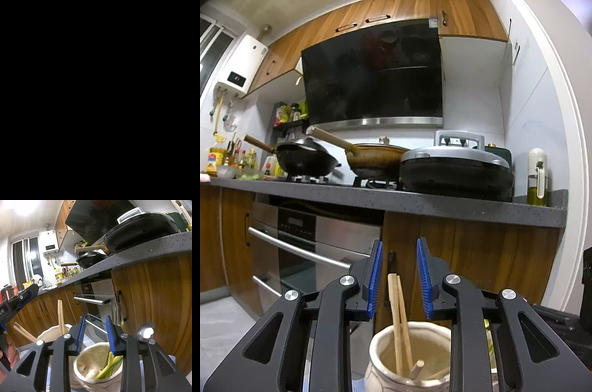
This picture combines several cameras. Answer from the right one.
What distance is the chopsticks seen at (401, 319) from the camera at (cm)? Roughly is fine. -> Looks like 15 centimeters.
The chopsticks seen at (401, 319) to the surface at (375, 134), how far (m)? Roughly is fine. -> That's roughly 1.06 meters.
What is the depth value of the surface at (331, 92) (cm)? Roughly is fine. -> It's about 98 centimeters away.
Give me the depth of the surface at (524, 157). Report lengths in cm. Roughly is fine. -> Roughly 58 centimeters from the viewpoint.
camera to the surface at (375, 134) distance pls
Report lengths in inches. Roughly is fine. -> 43 inches or so.
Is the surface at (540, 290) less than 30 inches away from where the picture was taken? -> yes
